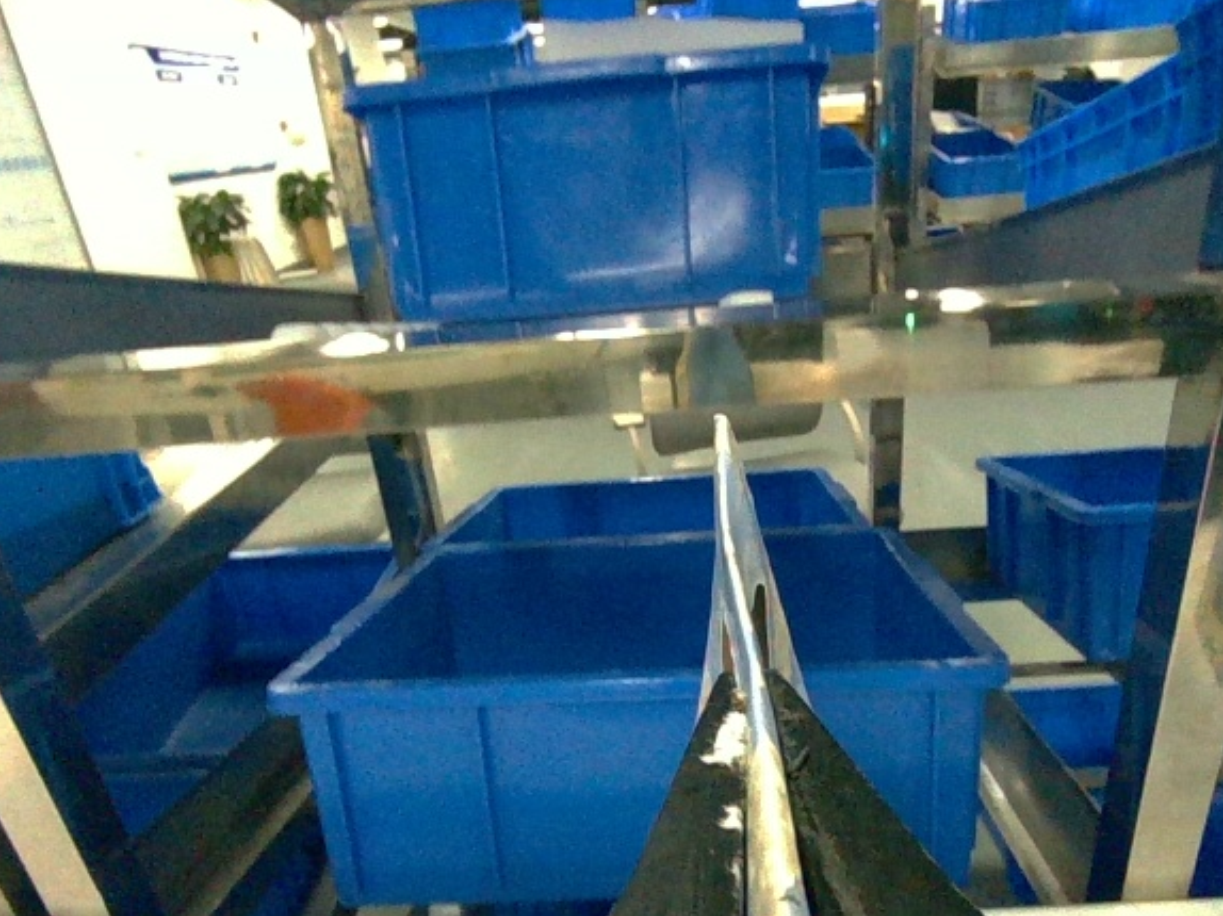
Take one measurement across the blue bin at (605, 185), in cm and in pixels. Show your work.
Actual size ≈ 32.2 cm
Edge pixels: (378, 204), (815, 168)
Size in the image = √((815 − 378)² + (204 − 168)²) = 438 px
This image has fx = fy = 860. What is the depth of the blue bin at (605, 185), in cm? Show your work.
Depth = focal length × actual size / size in the image = 860 × 32.2 / 438 = 63.2 cm
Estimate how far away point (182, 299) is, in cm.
70.1
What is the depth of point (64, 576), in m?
0.65
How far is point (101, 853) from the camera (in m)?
0.51
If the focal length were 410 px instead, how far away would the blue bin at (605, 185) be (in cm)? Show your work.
Depth = focal length × actual size / size in the image = 410 × 32.2 / 438 = 30.1 cm
